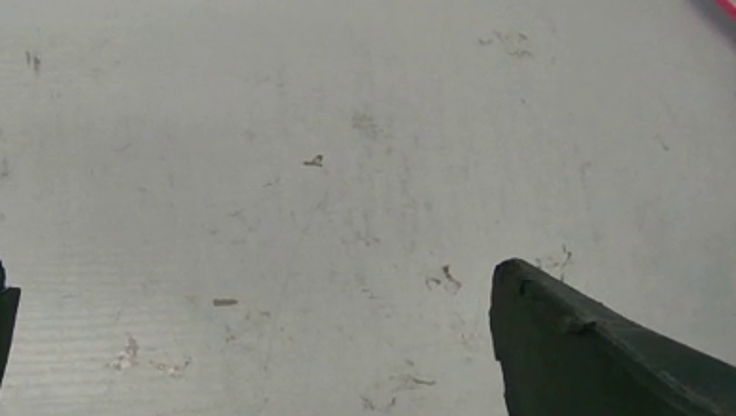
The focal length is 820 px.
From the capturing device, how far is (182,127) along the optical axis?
41.9 centimetres

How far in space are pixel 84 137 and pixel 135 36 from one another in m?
0.063

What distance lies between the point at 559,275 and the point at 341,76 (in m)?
0.169

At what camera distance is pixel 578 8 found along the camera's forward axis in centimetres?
54.5

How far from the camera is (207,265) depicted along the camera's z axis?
1.331 feet

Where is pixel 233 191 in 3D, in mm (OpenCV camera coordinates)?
(-70, -8, 421)

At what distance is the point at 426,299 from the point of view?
1.473ft

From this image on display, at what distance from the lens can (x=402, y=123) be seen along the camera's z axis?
1.546 ft

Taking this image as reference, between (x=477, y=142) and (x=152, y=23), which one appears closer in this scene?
(x=152, y=23)

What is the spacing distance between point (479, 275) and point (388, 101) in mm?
110

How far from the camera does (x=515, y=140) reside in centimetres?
49.9

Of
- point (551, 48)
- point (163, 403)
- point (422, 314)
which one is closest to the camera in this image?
point (163, 403)

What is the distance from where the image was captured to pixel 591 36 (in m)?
0.543

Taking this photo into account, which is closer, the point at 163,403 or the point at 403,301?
the point at 163,403

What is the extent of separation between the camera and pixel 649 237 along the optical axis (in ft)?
1.700

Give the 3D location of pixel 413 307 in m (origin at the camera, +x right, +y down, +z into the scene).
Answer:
(0.023, 0.053, 0.444)

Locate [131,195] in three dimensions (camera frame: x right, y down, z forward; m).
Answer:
(-0.118, -0.006, 0.399)

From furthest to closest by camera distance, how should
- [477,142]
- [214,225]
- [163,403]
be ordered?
[477,142] > [214,225] > [163,403]

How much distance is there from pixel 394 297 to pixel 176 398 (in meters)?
0.126

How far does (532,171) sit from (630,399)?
0.412 metres

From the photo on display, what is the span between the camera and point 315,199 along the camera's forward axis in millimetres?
438

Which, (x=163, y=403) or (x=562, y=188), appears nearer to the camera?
(x=163, y=403)

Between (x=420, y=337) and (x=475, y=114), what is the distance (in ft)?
0.453
